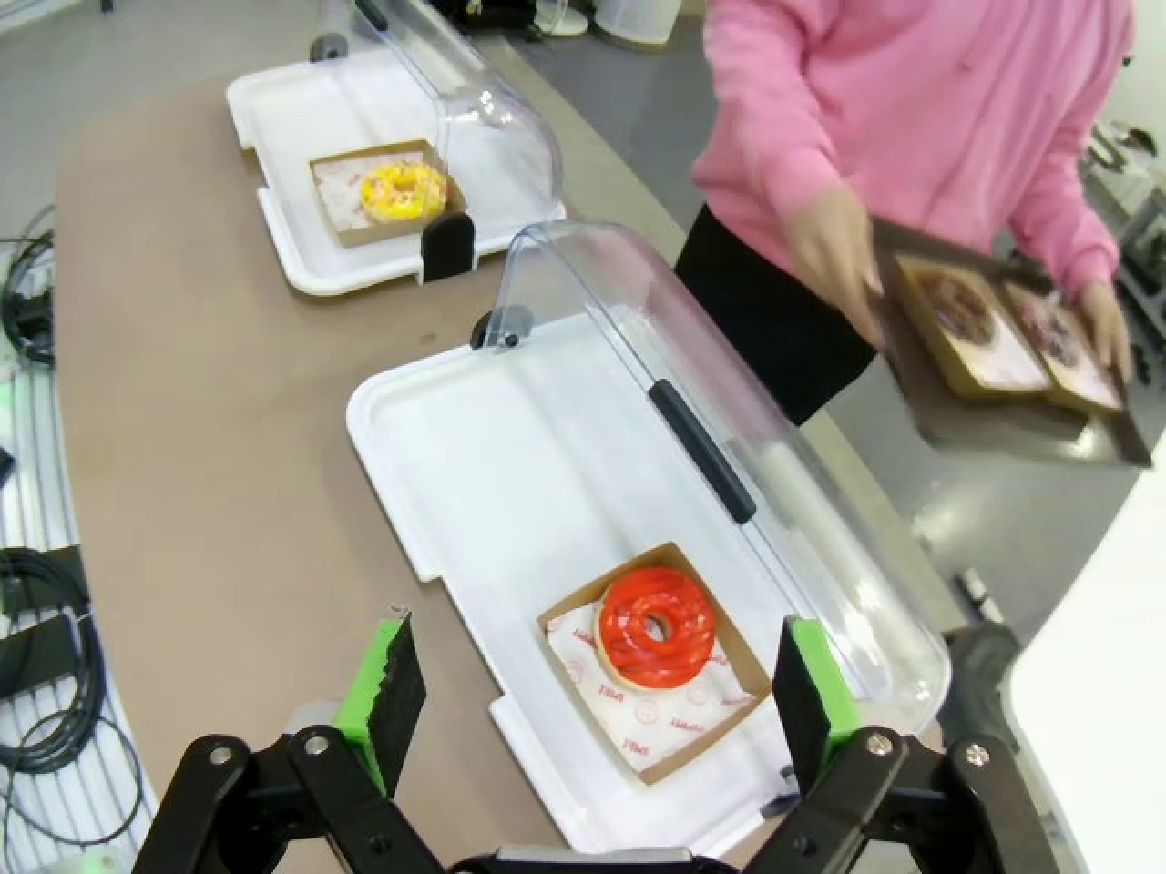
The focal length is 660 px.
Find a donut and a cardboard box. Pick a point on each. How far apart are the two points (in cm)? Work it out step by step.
Donut: at (653, 618), depth: about 47.6 cm
Cardboard box: at (751, 674), depth: about 47.7 cm
Offset in the image plane: about 9.1 cm
Depth offset = 47.7 - 47.6 = 0.1 cm
Straight-line distance = sqrt(offset in the image plane^2 + depth offset^2) = sqrt(9.1^2 + 0.1^2) = 9.1 cm
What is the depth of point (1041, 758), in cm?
53.8
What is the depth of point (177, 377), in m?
0.510
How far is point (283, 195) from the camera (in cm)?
63.9
